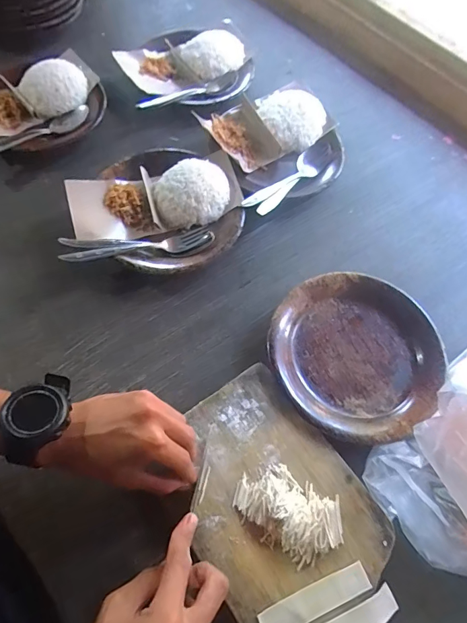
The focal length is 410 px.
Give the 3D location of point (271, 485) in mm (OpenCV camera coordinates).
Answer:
(35, 161, 376)

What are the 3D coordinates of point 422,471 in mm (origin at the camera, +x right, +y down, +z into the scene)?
(172, 145, 369)

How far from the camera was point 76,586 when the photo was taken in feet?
1.157

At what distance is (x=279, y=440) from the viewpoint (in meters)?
0.403

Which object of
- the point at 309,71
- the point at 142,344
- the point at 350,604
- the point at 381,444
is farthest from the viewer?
the point at 309,71

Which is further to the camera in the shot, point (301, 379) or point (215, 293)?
point (215, 293)

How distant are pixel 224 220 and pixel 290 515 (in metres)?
0.337

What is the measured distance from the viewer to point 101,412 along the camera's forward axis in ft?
1.084

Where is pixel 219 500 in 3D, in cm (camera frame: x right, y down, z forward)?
(-1.3, 17.5, 37.6)

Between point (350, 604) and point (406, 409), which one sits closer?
point (350, 604)

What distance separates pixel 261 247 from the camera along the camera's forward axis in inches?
20.61

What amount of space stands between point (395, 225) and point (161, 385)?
38.0cm

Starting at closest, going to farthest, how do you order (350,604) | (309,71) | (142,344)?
(350,604)
(142,344)
(309,71)

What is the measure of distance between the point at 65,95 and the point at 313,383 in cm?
53.5

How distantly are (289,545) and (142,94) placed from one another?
0.607 meters

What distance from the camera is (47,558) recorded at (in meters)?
0.362

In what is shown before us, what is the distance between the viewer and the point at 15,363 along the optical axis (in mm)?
438

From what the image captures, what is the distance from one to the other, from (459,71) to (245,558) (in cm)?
74.7

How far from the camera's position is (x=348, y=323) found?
1.540 feet

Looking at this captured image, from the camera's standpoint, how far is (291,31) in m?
0.749

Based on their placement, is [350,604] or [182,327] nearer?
[350,604]

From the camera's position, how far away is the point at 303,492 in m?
0.381
